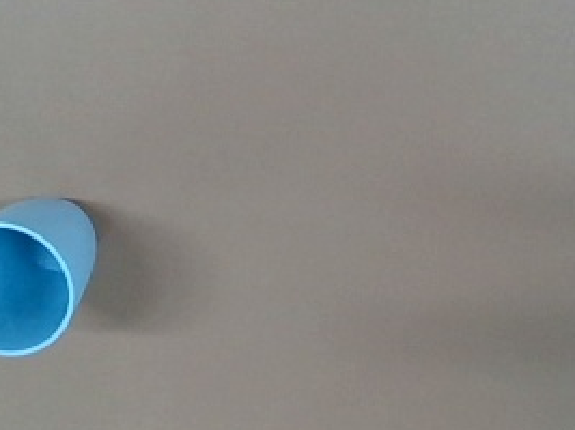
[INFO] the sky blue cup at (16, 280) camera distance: 52.2 centimetres
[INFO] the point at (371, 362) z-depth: 57.2 centimetres
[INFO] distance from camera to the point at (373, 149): 53.3 centimetres
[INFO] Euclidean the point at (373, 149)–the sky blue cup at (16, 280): 24.1 centimetres
